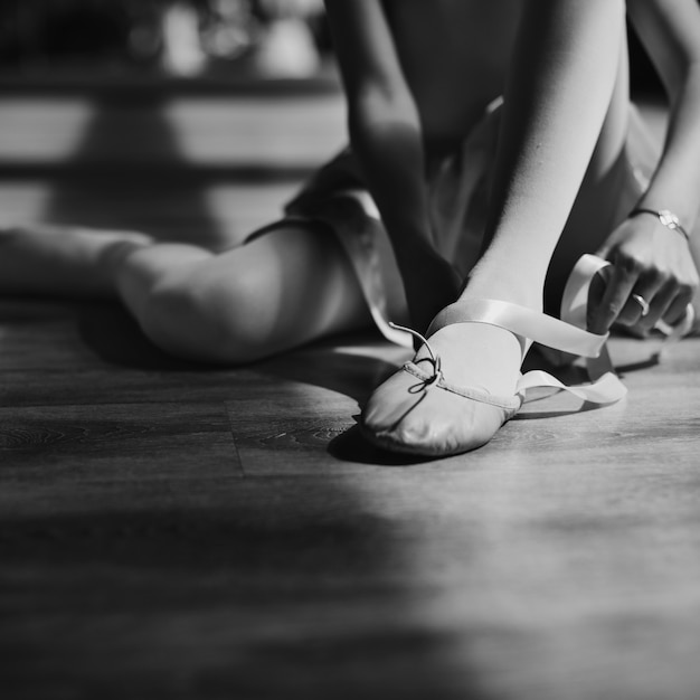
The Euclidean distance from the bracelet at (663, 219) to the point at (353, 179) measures 36 centimetres.
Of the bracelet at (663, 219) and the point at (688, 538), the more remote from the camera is the bracelet at (663, 219).
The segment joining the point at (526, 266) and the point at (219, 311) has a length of 30 centimetres.
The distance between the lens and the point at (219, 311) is 138 centimetres.
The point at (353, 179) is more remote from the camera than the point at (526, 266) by 31 centimetres.
